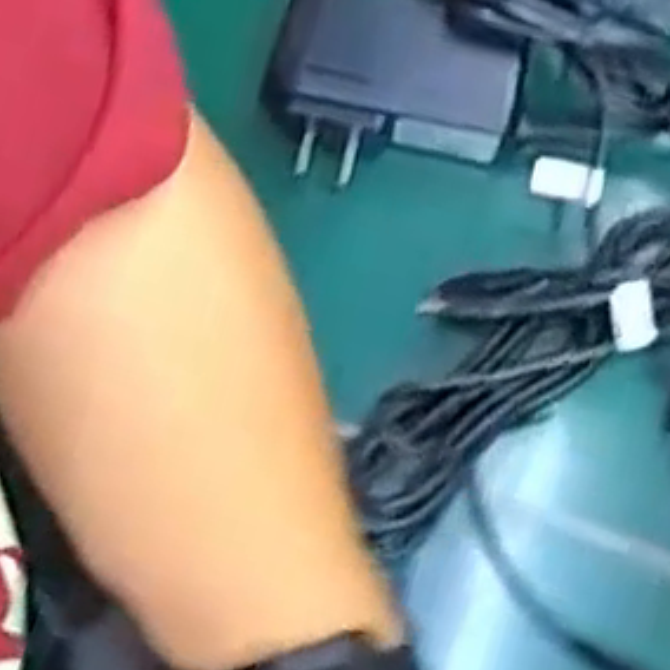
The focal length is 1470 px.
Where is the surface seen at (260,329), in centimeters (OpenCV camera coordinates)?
(-2.0, -0.2, 39.5)

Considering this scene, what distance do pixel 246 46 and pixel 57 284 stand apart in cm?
11.0

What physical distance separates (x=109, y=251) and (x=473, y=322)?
0.341ft

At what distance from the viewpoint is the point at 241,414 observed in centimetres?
39.6

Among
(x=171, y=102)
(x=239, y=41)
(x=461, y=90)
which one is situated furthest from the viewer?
(x=239, y=41)

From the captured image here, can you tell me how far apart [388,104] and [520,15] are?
0.04 metres

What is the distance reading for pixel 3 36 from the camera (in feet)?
0.98

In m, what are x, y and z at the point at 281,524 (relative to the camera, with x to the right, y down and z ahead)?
(-0.014, 0.050, 0.394)

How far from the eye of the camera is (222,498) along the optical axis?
1.293 ft

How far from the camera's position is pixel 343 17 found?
0.42 meters

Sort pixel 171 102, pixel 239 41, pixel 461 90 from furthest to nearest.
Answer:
pixel 239 41 → pixel 461 90 → pixel 171 102

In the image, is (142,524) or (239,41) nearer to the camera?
(142,524)

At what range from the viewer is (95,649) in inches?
14.14

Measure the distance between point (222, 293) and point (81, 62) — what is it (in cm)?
8.5

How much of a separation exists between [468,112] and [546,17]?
3.4 cm

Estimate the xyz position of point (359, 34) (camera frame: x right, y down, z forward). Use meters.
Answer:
(0.007, -0.087, 0.418)

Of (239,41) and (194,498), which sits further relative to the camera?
(239,41)

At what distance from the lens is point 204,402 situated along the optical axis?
1.294 ft

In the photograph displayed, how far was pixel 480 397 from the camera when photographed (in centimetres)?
40.5

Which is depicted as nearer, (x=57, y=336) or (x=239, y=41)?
(x=57, y=336)

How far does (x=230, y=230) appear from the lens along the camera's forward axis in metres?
0.39

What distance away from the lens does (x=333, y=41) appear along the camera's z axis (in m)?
0.42

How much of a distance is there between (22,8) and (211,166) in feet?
0.29
